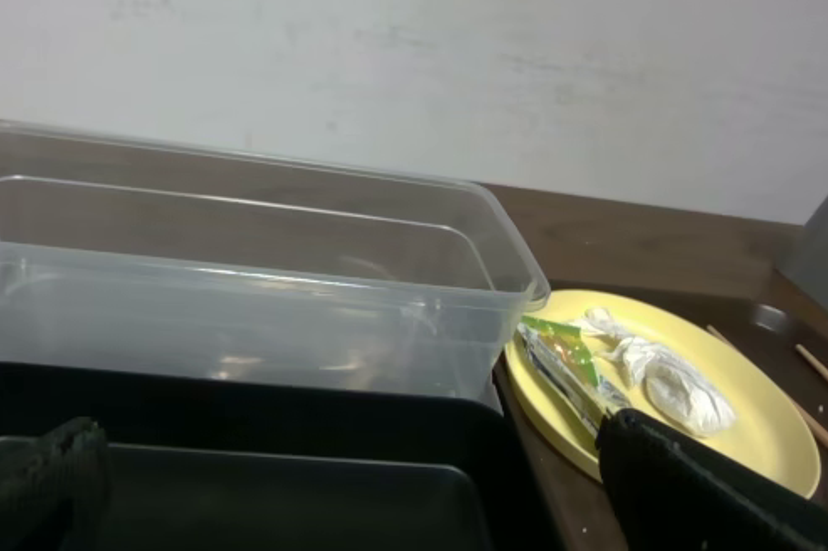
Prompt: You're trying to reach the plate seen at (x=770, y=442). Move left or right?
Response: Right, that's it.

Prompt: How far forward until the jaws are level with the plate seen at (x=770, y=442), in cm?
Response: 17.3 centimeters more.

